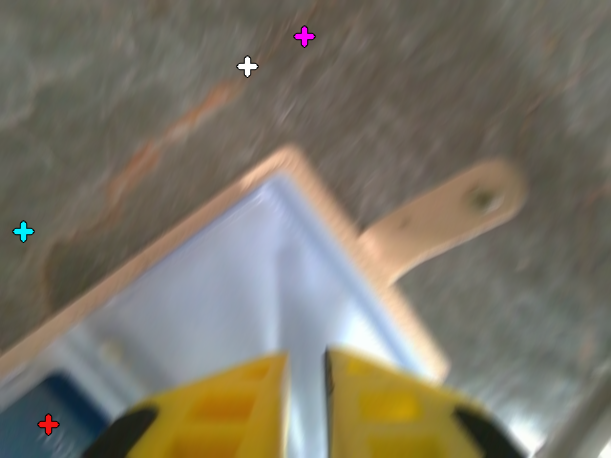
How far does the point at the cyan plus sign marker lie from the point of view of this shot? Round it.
9 centimetres.
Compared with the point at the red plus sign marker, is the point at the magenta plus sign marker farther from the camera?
yes
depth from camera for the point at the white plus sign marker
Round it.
It's 12 centimetres away.
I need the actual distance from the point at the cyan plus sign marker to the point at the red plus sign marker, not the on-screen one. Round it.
roughly 5 centimetres
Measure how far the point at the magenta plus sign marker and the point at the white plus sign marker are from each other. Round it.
roughly 3 centimetres
